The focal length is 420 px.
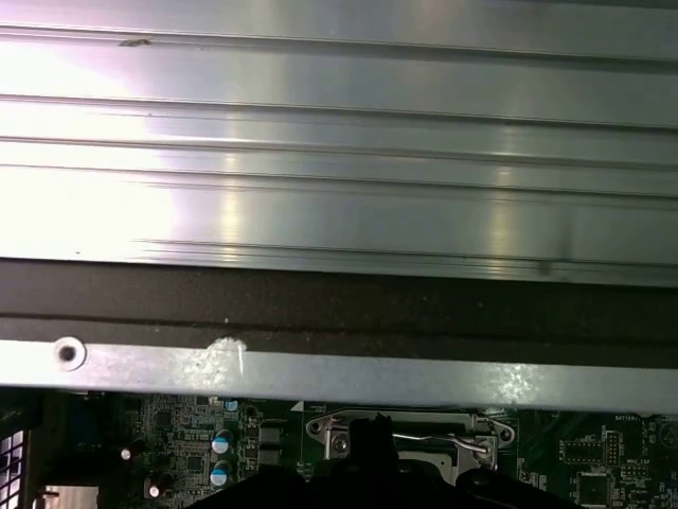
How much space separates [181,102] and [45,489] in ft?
0.651

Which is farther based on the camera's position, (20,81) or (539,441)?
(20,81)

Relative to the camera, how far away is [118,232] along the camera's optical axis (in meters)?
0.234

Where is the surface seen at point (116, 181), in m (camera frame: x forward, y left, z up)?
(0.235, 0.125, 0.044)

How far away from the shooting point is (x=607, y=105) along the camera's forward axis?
23.7cm

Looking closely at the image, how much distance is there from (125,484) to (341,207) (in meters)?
0.177

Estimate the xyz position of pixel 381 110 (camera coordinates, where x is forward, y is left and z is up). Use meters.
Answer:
(0.236, -0.025, 0.084)

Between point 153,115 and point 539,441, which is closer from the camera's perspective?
point 539,441

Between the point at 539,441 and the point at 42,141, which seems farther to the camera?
the point at 42,141

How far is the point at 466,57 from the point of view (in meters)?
0.237

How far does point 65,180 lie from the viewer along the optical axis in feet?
0.767

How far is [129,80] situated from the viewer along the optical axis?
23.6cm

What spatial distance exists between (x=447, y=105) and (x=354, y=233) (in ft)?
0.296

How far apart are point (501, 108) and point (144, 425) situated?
254 millimetres

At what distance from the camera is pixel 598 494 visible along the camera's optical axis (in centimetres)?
20.6

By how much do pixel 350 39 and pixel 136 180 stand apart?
145 mm

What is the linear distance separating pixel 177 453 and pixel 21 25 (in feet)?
0.814

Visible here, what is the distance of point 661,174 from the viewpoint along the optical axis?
0.769 feet

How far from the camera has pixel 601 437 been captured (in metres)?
0.208

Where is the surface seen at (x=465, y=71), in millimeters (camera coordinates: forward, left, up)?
(237, -73, 108)

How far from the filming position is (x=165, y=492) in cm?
20.3
